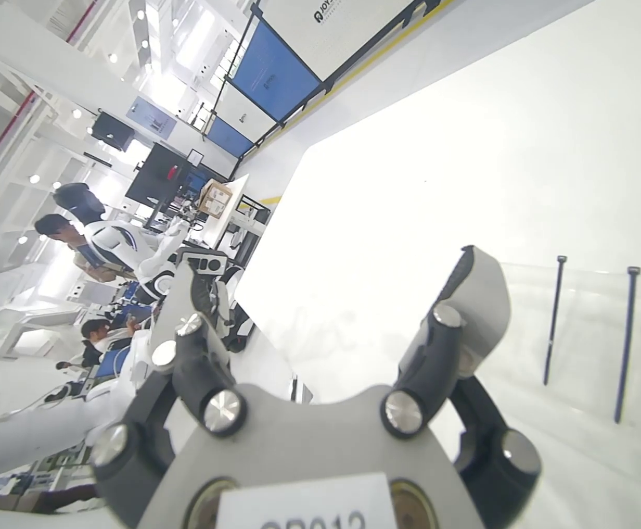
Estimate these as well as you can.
Prompt: How far is the spot at pixel (406, 39) from me, looking through this camera?
1) 5.77 metres
2) 1.84 metres
3) 3.26 metres
Response: 2) 1.84 metres

Prompt: How much distance lies between the spot at pixel (516, 196) and the spot at pixel (415, 239), point to point?
1) 0.12 metres
2) 0.06 metres
Response: 1) 0.12 metres

Prompt: Which of the spot at pixel (209, 52) and the spot at pixel (516, 196) is the camera farther from?
1) the spot at pixel (209, 52)
2) the spot at pixel (516, 196)
Response: 1) the spot at pixel (209, 52)

Prompt: I'd like the distance from the camera to the spot at pixel (280, 80).
1) 3.01 metres
2) 6.29 metres
3) 4.35 metres
Response: 1) 3.01 metres

Prompt: How far is the spot at pixel (415, 239) from me, looking through this camera?
1) 0.68 metres
2) 0.47 metres
3) 0.33 metres
Response: 3) 0.33 metres

Prompt: depth check: the spot at pixel (555, 246) vs the spot at pixel (90, 158), which is farther
1) the spot at pixel (555, 246)
2) the spot at pixel (90, 158)
Response: 2) the spot at pixel (90, 158)

Prompt: What's the spatial distance between the spot at pixel (555, 246) and the spot at pixel (280, 80)?
1) 3.80 metres
2) 2.23 metres
Response: 1) 3.80 metres

